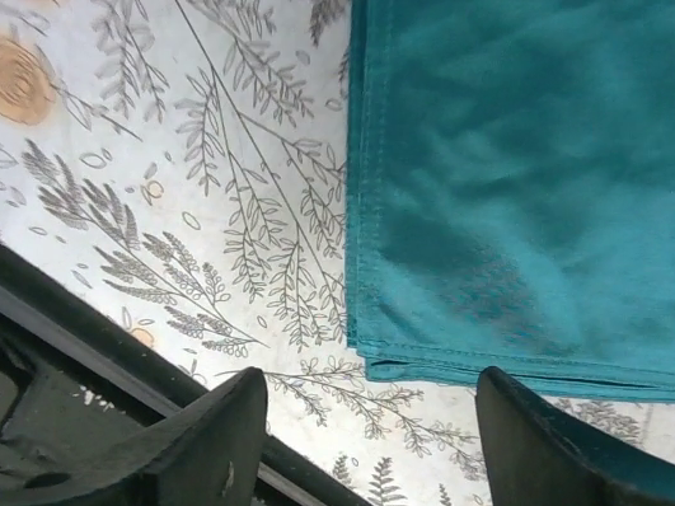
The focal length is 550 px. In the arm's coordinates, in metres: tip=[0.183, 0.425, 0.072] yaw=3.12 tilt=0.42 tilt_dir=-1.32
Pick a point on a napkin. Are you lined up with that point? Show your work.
Napkin: pixel (618, 191)
Where the gripper would land: (391, 290)
Gap right in the picture ≈ 0.074 m
Gap up in the picture ≈ 0.038 m
Picture right, in the arm's axes = (cos(yaw), sin(yaw)) = (cos(3.12), sin(3.12)) = (-1.000, 0.022)
Picture up, in the arm's axes = (-sin(yaw), cos(yaw)) = (-0.022, -1.000)
Move = gap right · picture right + gap up · picture up = 0.074 · (-1.000, 0.022) + 0.038 · (-0.022, -1.000) = (-0.075, -0.036) m
Target = tip + move = (0.183, 0.425) + (-0.075, -0.036) = (0.108, 0.389) m
Length of the move = √((-0.075)² + (-0.036)²) = 0.083 m
Lined up (within 0.02 m)? 0.083 ≥ 0.02, so no
